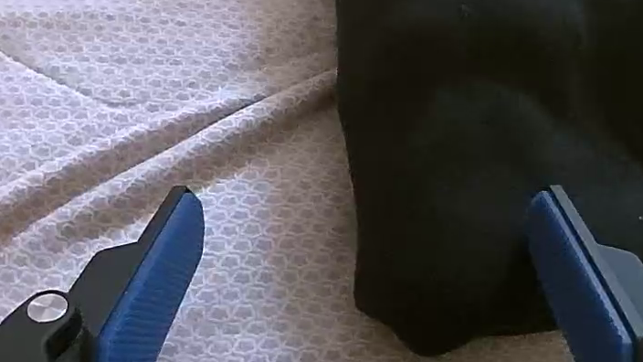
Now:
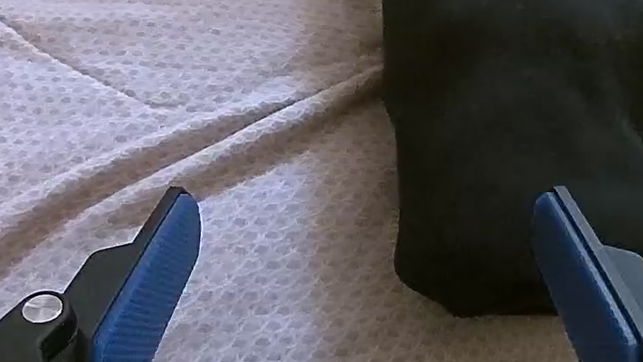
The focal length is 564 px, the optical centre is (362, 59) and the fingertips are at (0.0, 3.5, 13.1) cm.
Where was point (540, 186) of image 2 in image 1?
[537, 184]
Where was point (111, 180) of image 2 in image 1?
[66, 188]
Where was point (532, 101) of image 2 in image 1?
[507, 96]
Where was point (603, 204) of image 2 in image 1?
[592, 204]
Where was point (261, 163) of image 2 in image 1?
[229, 165]
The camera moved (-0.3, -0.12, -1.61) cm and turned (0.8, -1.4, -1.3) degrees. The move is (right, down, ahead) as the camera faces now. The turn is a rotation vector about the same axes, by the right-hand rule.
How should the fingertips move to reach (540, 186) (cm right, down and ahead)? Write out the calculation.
In image 1: (537, 184)
Lens distortion: small
Corrected for the turn = (537, 184) rotated by (-0.8, 1.4, 1.3) degrees = (550, 197)
Shift in y = 197 - 186 = 11 px
Pixels from centre = 197 - 59 = 138 px
Depth = (focal length * move down - pixels from centre * move ahead) / shift = (564 * (-0.12) - 138 * (-1.61)) / 11 = (-67.68 - (-222.18)) / 11 = 154.5 / 11 = 14.0 cm
Right of the camera ≈ 4.6 cm
Down from the camera ≈ 3.3 cm
From the fingertips = (right, down, depth) - fingertips = (4.6, 3.3, 14.0) - (0.0, 3.5, 13.1) = (4.6, -0.2, 0.9) cm
Between the fingers? maybe
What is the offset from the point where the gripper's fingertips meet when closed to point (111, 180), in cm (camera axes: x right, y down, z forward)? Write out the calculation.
In image 1: (66, 188)
Lens distortion: too large to triangulate
Estimated depth ≈ 14.8 cm
Right of the camera ≈ -7.2 cm
Down from the camera ≈ 3.5 cm
From the fingertips = (right, down, depth) - fingertips = (-7.2, 3.5, 14.8) - (0.0, 3.5, 13.1) = (-7.2, 0.0, 1.7) cm
Between the fingers? no
